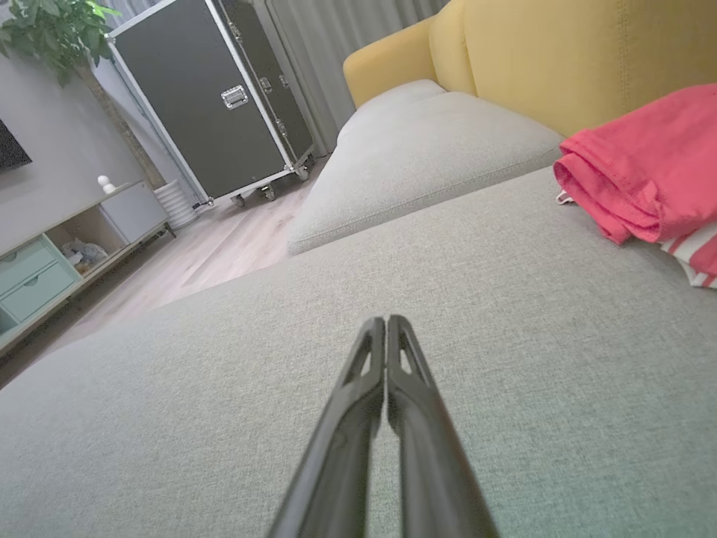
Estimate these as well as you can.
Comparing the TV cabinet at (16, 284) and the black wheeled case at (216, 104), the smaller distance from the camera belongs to the TV cabinet.
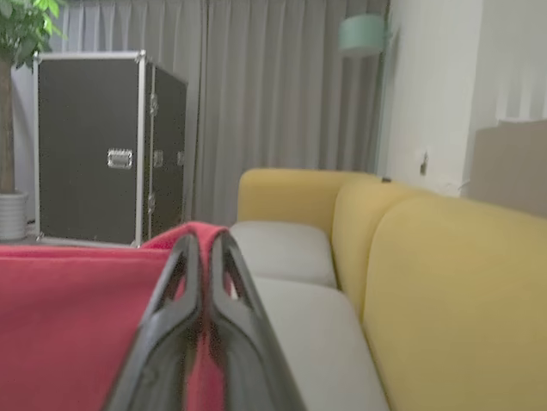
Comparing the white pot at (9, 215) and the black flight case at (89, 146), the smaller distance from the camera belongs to the black flight case.
